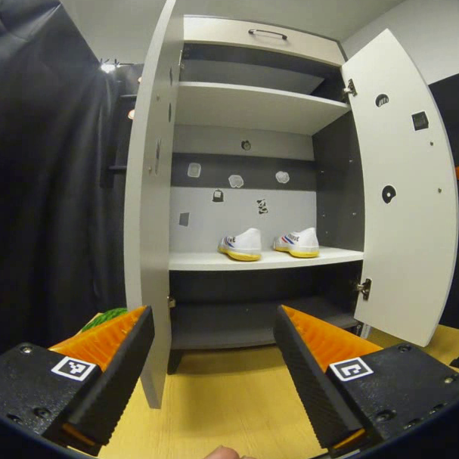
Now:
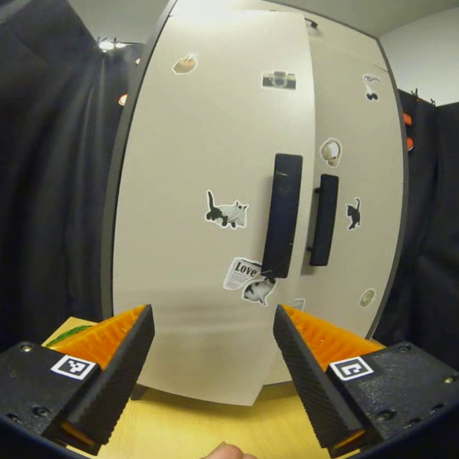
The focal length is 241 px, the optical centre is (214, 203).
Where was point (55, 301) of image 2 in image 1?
[81, 300]
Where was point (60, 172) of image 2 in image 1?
[82, 180]
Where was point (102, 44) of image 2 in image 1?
[104, 66]
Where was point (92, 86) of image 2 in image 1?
[101, 103]
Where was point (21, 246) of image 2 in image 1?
[49, 244]
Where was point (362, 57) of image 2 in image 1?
[328, 59]
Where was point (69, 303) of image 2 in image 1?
[95, 302]
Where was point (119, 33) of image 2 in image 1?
[119, 55]
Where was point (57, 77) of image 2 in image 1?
[73, 96]
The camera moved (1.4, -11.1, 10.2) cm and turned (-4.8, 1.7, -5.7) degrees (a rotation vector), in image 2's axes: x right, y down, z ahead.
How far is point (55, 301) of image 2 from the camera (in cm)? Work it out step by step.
Same point in image 1: (81, 300)
Lens distortion: too large to triangulate
Estimated depth ≈ 73.7 cm
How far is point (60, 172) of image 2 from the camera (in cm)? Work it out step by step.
Same point in image 1: (82, 180)
Lens distortion: too large to triangulate
Estimated depth ≈ 79.8 cm
